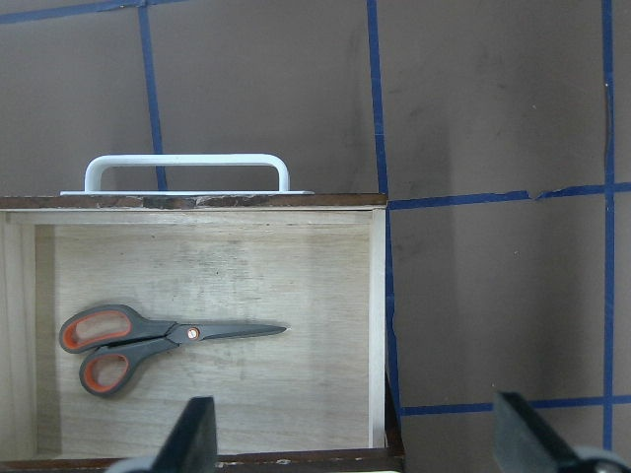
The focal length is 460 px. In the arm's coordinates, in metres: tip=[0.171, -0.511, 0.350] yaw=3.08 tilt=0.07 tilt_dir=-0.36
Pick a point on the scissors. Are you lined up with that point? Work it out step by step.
Scissors: pixel (123, 337)
Going straight down, the gripper lands at: (351, 284)
Offset right in the picture ≈ -0.198 m
Offset up in the picture ≈ -0.043 m
Picture right, in the arm's axes = (cos(yaw), sin(yaw)) = (cos(3.08), sin(3.08)) = (-0.998, 0.062)
Picture up, in the arm's axes = (-sin(yaw), cos(yaw)) = (-0.062, -0.998)
Move = offset right × picture right + offset up × picture up = -0.198 × (-0.998, 0.062) + (-0.043) × (-0.062, -0.998) = (0.200, 0.031) m
New position = tip + move = (0.171, -0.511) + (0.200, 0.031) = (0.371, -0.480) m
Distance to move = √(0.200² + 0.031²) = 0.202 m
Lined up (within 0.02 m)? 0.202 ≥ 0.02, so no
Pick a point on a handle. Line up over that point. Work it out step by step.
Handle: pixel (108, 324)
Going straight down, the gripper lands at: (351, 284)
Offset right in the picture ≈ -0.213 m
Offset up in the picture ≈ -0.033 m
Picture right, in the arm's axes = (cos(yaw), sin(yaw)) = (cos(3.08), sin(3.08)) = (-0.998, 0.062)
Picture up, in the arm's axes = (-sin(yaw), cos(yaw)) = (-0.062, -0.998)
Move = offset right × picture right + offset up × picture up = -0.213 × (-0.998, 0.062) + (-0.033) × (-0.062, -0.998) = (0.215, 0.020) m
New position = tip + move = (0.171, -0.511) + (0.215, 0.020) = (0.386, -0.491) m
Distance to move = √(0.215² + 0.020²) = 0.216 m
Lined up already (within 0.02 m)? 0.216 ≥ 0.02, so no
